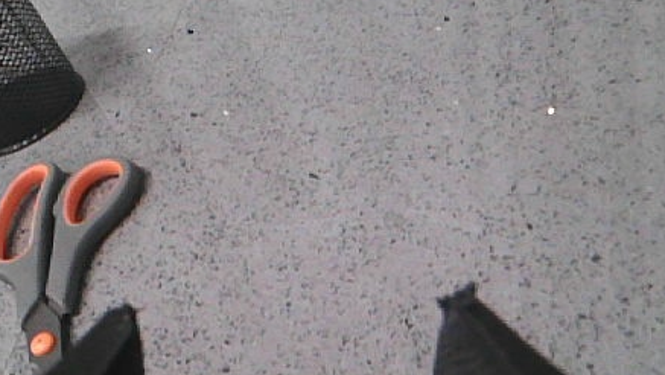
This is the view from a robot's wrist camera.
The scissors on the left side of the tool? Answer yes or no. -> Yes.
How far ahead, along the approach direction, is the scissors from the gripper fingers (centimeters)? Tell me briefly. -> Around 20.5 centimeters forward.
